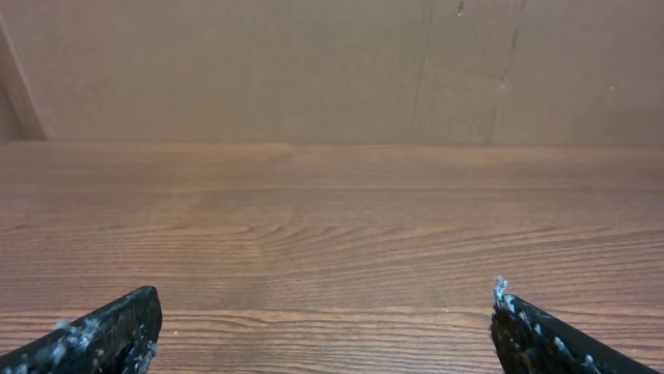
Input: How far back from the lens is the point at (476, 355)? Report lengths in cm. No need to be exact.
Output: 26
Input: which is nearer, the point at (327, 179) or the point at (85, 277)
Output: point at (85, 277)
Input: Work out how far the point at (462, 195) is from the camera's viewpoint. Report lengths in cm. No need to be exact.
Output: 47
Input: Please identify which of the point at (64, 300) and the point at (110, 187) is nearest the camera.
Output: point at (64, 300)
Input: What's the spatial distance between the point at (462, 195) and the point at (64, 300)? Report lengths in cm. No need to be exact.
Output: 47
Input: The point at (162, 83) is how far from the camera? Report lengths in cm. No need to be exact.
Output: 57
